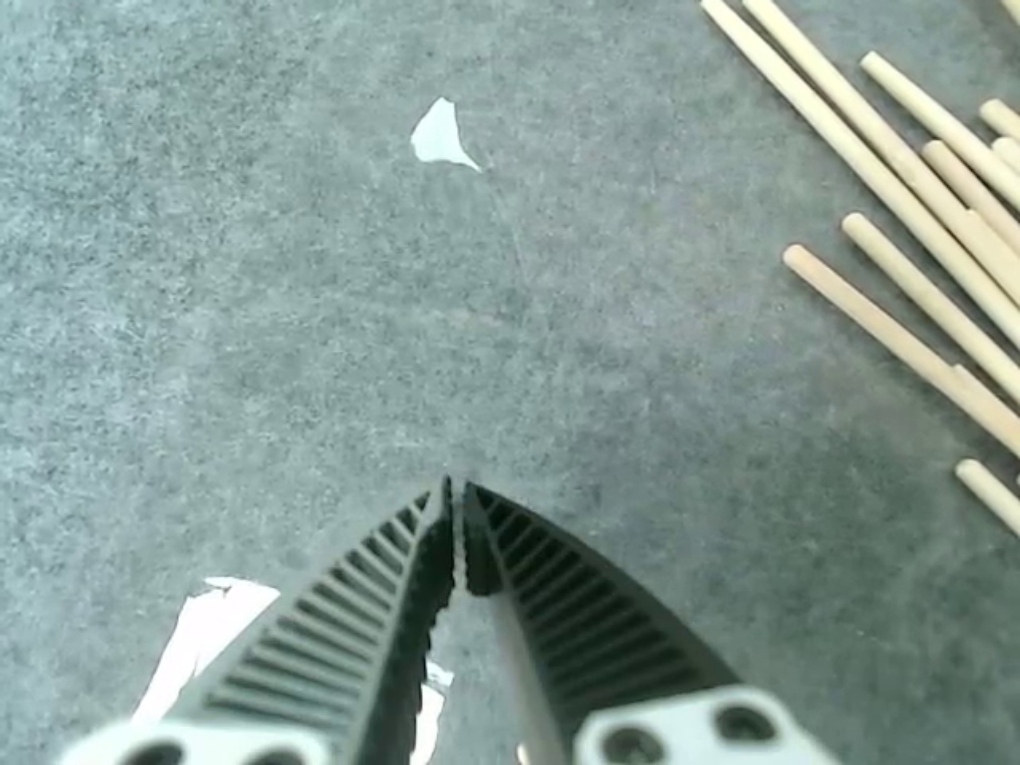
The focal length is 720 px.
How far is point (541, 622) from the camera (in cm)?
9.5
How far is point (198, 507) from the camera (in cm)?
18.9
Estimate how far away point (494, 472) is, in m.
0.18
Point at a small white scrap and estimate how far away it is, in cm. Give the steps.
Pixel: (437, 134)
Edge pixels: (414, 152), (457, 135)
Apparent size = √((457 − 414)² + (152 − 135)²) = 46 px
Physical size ≈ 1.3 cm
Depth = focal length × physical size / apparent size = 720 × 1.3 / 46 = 20.3 cm
